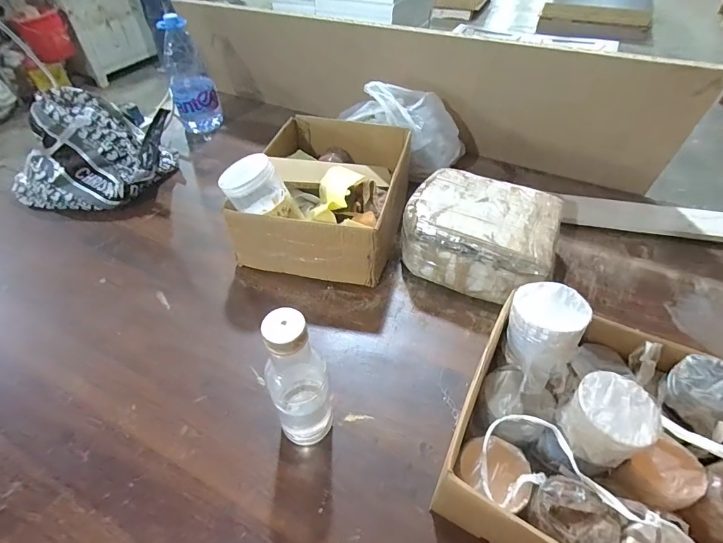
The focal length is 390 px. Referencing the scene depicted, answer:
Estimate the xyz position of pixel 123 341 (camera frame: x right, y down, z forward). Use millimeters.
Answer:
(-348, 103, 570)

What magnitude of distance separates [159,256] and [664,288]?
2.797ft

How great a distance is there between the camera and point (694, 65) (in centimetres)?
58.1

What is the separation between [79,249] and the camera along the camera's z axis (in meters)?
0.69

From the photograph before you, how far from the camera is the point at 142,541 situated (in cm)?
41.1

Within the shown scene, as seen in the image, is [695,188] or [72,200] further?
[695,188]

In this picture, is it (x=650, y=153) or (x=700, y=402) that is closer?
(x=700, y=402)

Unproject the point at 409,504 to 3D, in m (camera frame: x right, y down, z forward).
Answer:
(0.053, 0.259, 0.432)

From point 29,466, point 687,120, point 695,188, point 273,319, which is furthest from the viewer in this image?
point 695,188

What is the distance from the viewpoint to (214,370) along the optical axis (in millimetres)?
544

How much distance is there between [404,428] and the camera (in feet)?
1.61

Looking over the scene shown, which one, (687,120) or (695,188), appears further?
(695,188)

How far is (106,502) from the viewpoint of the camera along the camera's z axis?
43.0cm

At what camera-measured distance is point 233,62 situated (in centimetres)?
98.8

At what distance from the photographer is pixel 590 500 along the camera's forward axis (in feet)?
1.16

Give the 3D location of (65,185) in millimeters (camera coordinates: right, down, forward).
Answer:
(-557, -161, 733)

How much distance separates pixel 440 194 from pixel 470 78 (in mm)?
346

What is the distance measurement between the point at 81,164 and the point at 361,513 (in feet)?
2.62

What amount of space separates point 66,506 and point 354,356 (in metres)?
0.37

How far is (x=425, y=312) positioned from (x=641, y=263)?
15.52 inches

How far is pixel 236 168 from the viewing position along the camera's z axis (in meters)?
0.57

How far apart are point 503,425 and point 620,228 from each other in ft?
1.67

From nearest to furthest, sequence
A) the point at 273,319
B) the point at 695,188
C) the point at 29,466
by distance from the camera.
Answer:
1. the point at 273,319
2. the point at 29,466
3. the point at 695,188
